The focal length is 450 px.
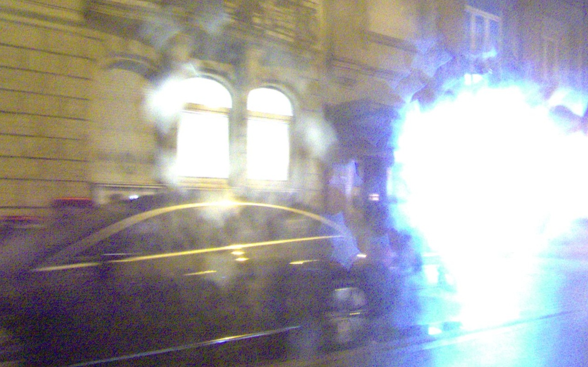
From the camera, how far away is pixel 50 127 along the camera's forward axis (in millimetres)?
6562

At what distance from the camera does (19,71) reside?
6328 mm

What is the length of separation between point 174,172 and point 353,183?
4.38 m

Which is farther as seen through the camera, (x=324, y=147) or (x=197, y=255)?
(x=324, y=147)

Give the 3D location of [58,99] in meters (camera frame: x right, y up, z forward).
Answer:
(-3.59, 1.23, 6.63)

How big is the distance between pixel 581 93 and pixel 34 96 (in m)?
16.1

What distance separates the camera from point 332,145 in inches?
375

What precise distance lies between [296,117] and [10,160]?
17.3ft

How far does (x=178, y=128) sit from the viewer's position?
314 inches

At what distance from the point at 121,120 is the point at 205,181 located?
182cm

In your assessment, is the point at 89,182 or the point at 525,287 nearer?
the point at 89,182

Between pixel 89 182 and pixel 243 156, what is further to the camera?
pixel 243 156

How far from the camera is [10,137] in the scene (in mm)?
6241

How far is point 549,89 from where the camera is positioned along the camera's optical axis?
14.7 metres

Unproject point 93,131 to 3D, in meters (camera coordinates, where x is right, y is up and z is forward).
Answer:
(-3.23, 0.81, 7.04)

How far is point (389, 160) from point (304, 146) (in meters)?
2.30

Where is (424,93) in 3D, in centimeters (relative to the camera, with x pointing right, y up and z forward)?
(317, 211, 1144)

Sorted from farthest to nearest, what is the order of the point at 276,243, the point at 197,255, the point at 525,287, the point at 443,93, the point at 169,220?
the point at 443,93 → the point at 525,287 → the point at 169,220 → the point at 276,243 → the point at 197,255

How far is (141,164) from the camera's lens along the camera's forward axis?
7.60m

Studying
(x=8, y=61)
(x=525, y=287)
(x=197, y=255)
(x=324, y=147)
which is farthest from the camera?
(x=324, y=147)

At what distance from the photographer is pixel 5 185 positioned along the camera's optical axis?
20.3 ft

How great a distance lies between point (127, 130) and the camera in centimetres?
748

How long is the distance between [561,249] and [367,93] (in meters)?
8.41
